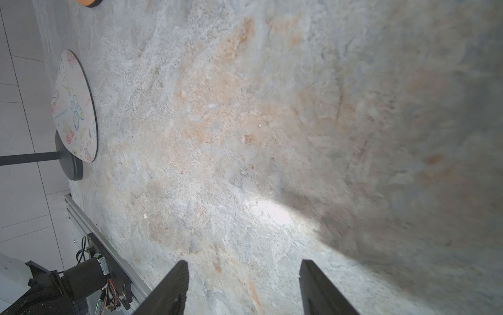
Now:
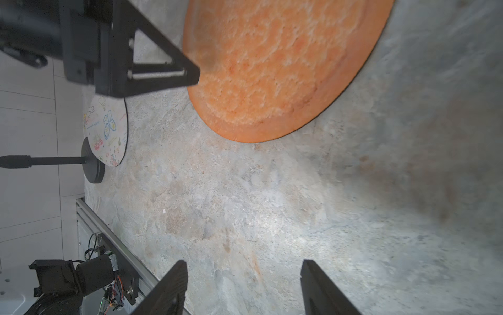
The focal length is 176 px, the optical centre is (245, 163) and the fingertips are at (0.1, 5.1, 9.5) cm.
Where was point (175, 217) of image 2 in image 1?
[157, 224]
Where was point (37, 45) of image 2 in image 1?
out of view
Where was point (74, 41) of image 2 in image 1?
out of view
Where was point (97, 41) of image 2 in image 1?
out of view
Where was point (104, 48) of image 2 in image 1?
out of view
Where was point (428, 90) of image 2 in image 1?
out of view
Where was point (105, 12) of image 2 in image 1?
out of view
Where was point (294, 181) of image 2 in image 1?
[306, 191]
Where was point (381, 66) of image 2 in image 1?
out of view
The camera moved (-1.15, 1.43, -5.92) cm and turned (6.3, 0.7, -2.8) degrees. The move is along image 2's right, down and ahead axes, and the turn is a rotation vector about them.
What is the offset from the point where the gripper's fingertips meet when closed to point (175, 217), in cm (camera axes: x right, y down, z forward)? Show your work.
Same point in image 1: (157, 224)
Lens distortion: small
Without the rotation = (157, 224) rotated by (-6.3, -0.7, 2.8) degrees = (147, 242)
Parallax in x = 147 − 175 = -28 px
Pixels from centre = 147 − 245 = -98 px
Depth = (focal length × move right − pixels from centre × move ahead) / parallax = (176 × (-1.15) − (-98) × (-5.92)) / (-28) = (-202.4 − 580.16) / (-28) = -782.56 / (-28) = 27.9 cm
Right of the camera ≈ -11.0 cm
Down from the camera ≈ 7.9 cm
Offset = (right, down, depth) − fingertips = (-11.0, 7.9, 27.9) − (0.1, 5.1, 9.5) = (-11.1, 2.8, 18.4) cm
Between the fingers? no
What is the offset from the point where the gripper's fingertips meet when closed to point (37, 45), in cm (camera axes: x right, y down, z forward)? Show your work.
Same point in image 1: out of view, so can't triangulate
Depth ≈ 14.0 cm
Right of the camera ≈ -16.5 cm
Down from the camera ≈ -8.8 cm
Offset = (right, down, depth) − fingertips = (-16.5, -8.8, 14.0) − (0.1, 5.1, 9.5) = (-16.6, -13.9, 4.5) cm
Between the fingers? no
